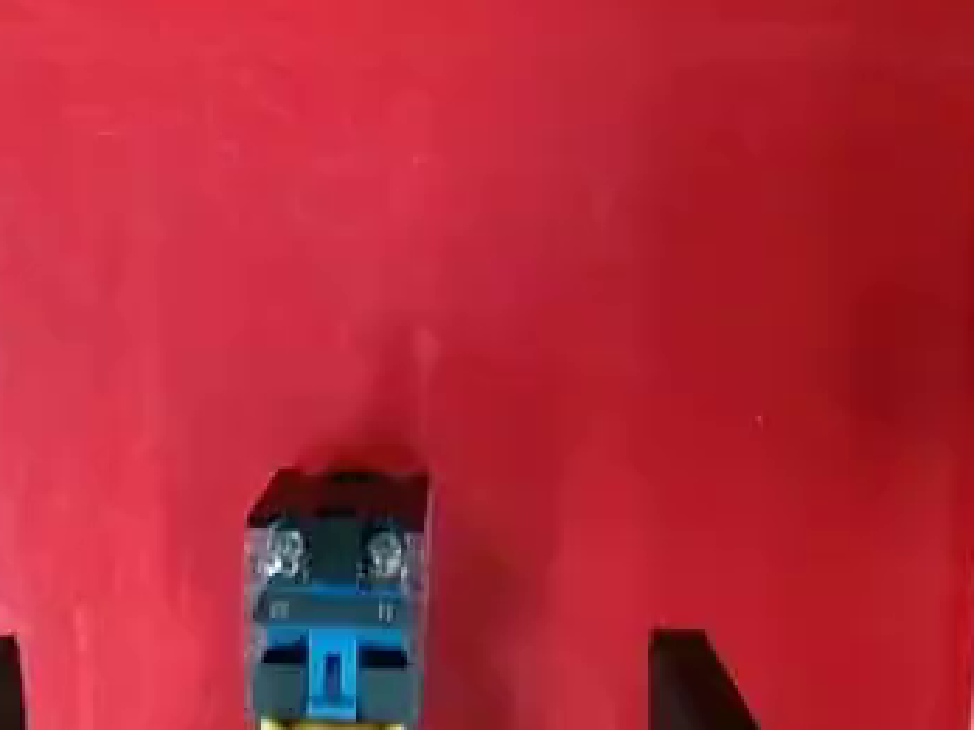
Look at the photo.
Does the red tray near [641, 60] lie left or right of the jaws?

Right

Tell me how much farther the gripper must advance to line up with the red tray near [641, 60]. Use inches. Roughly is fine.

2 in

